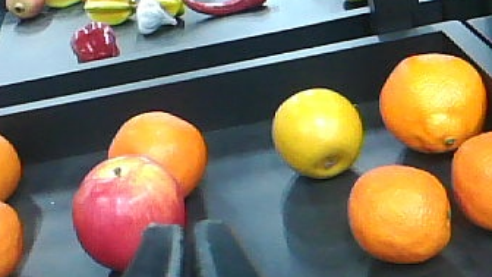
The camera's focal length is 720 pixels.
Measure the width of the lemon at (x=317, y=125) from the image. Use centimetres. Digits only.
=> 8.3
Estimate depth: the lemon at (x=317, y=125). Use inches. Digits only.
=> 25.7
